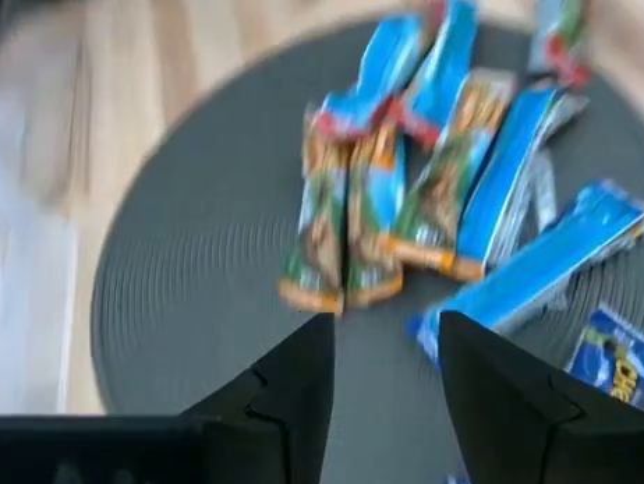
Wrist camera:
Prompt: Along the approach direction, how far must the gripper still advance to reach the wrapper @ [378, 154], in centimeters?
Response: 18.3 cm.

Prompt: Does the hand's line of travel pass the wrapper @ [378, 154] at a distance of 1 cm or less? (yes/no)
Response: No.

